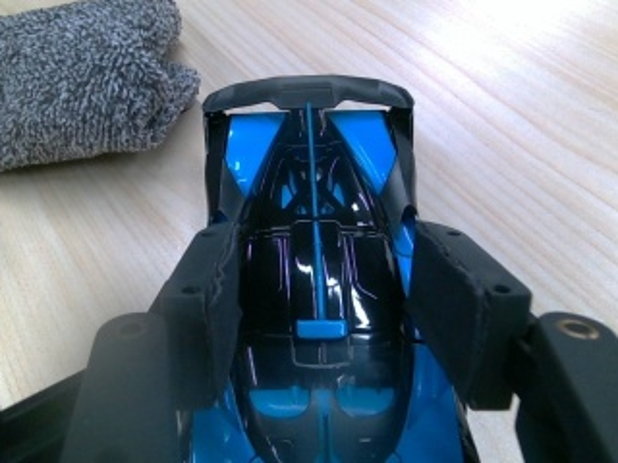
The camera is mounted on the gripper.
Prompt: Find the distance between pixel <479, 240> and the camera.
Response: 5.8 inches

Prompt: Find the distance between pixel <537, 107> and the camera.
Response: 7.3 inches

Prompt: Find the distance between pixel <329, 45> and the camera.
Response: 8.1 inches

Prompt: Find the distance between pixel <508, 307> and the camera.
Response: 2.6 inches

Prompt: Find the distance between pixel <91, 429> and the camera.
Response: 1.7 inches

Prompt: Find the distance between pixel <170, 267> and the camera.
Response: 5.5 inches

